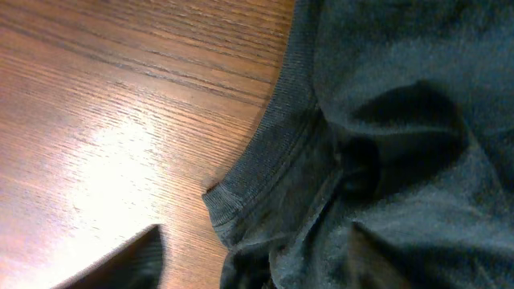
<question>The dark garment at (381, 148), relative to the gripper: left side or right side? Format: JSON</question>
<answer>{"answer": "right"}</answer>
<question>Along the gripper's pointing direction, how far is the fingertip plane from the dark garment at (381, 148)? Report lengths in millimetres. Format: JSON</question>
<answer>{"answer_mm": 35}</answer>
